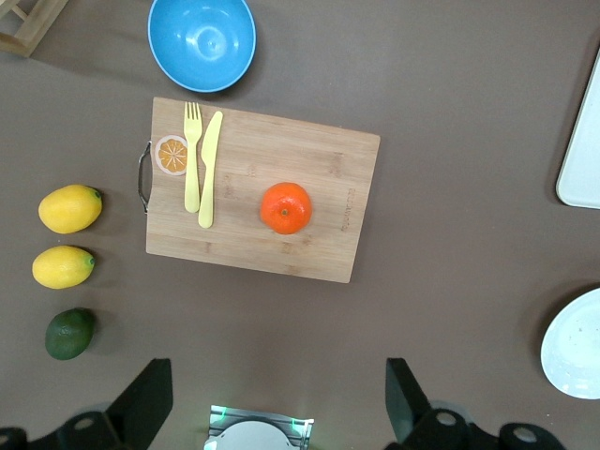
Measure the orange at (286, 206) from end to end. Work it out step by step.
Real size ~ 7.4 cm
Edge pixels: (286, 182), (286, 233)
Size in pixels = 233 - 182 = 51 px
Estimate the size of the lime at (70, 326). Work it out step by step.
Real size ~ 7.9 cm
Edge pixels: (65, 359), (73, 308)
Size in pixels = sqrt((73 - 65)**2 + (359 - 308)**2) = 52 px
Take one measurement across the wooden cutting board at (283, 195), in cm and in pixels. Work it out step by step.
Real size ~ 31.9 cm
Edge pixels: (153, 175), (364, 208)
Size in pixels = sqrt((364 - 153)**2 + (208 - 175)**2) = 214 px
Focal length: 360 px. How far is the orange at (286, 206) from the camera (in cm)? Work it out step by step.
Depth = focal length * real size / size in pixels = 360 * 7.4 / 51 = 52.2 cm
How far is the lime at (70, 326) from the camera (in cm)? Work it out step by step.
Depth = focal length * real size / size in pixels = 360 * 7.9 / 52 = 54.7 cm
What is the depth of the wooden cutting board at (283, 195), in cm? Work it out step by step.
Depth = focal length * real size / size in pixels = 360 * 31.9 / 214 = 53.7 cm
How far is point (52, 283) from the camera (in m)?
0.53
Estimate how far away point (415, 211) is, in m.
0.57
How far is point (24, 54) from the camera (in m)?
0.49
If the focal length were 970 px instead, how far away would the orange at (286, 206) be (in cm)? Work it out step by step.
Depth = focal length * real size / size in pixels = 970 * 7.4 / 51 = 140.7 cm
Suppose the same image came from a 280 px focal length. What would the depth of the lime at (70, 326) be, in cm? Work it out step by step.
Depth = focal length * real size / size in pixels = 280 * 7.9 / 52 = 42.5 cm
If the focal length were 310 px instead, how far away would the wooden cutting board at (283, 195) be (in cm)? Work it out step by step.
Depth = focal length * real size / size in pixels = 310 * 31.9 / 214 = 46.2 cm
